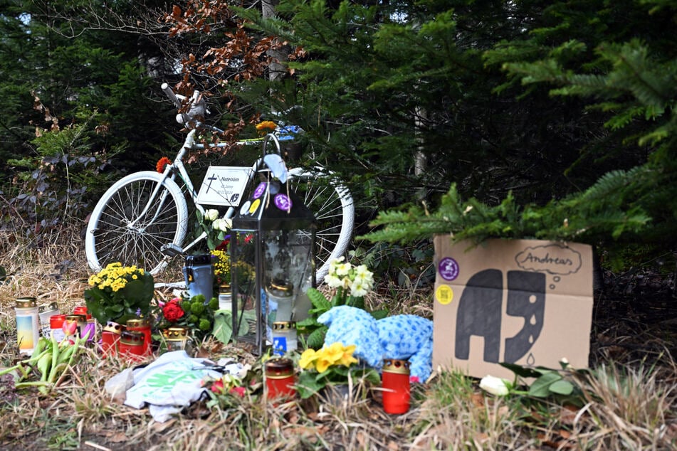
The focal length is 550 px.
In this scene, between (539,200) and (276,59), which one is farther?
(276,59)

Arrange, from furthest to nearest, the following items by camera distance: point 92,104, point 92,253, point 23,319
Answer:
1. point 92,104
2. point 92,253
3. point 23,319

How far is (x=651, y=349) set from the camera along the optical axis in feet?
6.83

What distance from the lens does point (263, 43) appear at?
359 centimetres

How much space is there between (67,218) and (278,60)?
2183 mm

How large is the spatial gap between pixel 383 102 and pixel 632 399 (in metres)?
1.45

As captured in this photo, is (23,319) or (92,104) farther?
(92,104)

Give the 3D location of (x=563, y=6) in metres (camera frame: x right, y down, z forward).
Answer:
(0.75, -0.73, 1.85)

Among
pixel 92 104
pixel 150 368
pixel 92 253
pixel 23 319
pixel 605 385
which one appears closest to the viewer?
pixel 605 385

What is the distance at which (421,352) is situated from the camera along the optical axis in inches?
80.7

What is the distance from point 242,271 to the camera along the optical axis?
2.41 metres

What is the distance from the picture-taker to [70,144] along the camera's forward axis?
4.52m

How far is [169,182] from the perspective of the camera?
390 centimetres

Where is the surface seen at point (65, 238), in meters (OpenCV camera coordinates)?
(-2.20, 0.11, 4.45)

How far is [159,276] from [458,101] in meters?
2.45

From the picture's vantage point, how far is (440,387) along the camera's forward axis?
5.85 feet

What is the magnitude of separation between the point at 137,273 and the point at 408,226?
1.49m

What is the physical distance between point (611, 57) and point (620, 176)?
0.37m

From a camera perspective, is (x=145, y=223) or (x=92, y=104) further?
(x=92, y=104)

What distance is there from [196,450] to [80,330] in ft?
3.93

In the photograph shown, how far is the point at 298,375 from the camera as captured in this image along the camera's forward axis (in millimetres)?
1999

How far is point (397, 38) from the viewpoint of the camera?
1887mm

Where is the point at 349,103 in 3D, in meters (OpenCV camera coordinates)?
(0.05, -0.55, 2.47)
